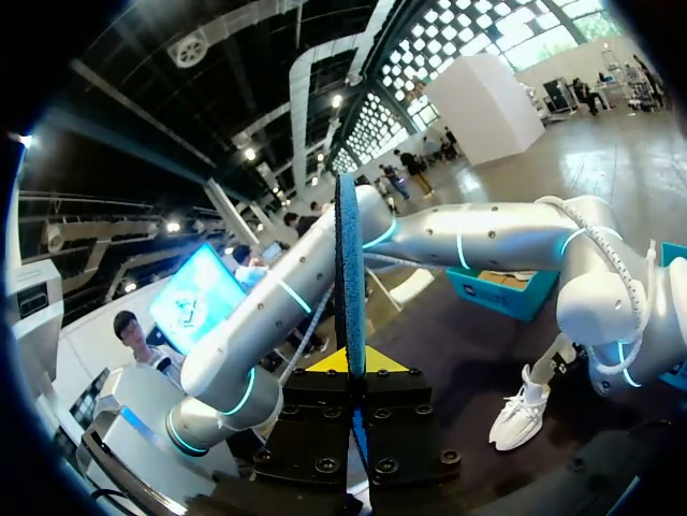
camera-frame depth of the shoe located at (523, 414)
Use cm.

Depth: 29 cm.

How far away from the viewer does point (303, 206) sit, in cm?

Depth: 740 cm.

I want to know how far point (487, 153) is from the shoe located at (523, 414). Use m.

Just about 6.25 m.

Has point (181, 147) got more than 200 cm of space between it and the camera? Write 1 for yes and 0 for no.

1

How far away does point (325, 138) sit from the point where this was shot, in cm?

I'd say 703 cm.

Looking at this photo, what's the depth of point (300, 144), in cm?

Somewhere near 666 cm.

